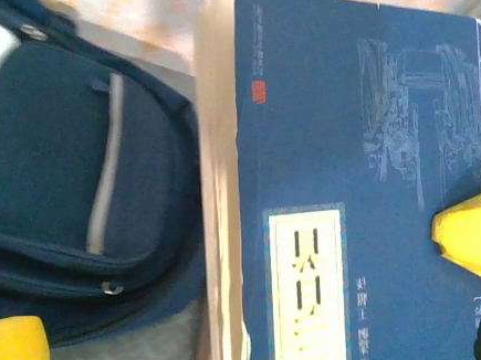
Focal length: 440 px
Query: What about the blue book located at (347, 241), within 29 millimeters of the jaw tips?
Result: no
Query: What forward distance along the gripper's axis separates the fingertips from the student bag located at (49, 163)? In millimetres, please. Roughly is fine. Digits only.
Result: 235
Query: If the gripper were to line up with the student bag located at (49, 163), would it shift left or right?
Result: left
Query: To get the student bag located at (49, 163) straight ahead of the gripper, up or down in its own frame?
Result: down
